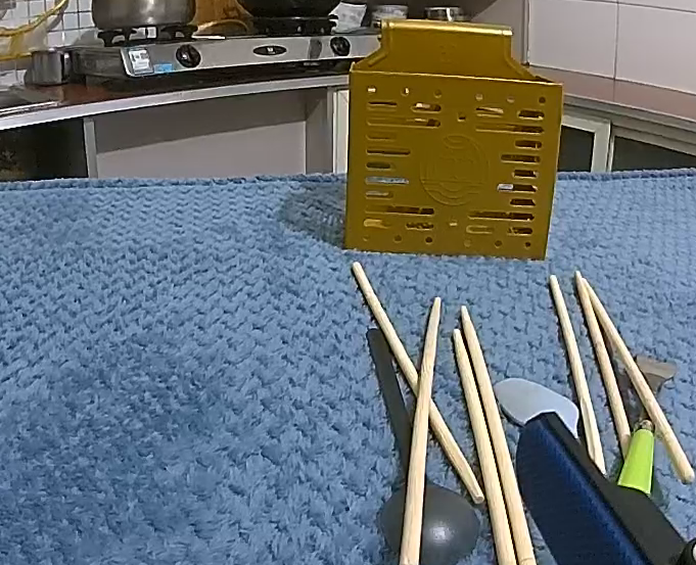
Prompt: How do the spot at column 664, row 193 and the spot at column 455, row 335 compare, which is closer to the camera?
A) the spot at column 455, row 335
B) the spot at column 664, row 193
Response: A)

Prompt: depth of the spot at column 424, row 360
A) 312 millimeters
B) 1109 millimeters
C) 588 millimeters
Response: A)

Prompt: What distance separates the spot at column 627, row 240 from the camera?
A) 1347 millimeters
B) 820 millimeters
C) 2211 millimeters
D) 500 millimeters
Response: D)

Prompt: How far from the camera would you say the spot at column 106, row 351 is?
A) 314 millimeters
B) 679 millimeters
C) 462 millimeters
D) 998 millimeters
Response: A)

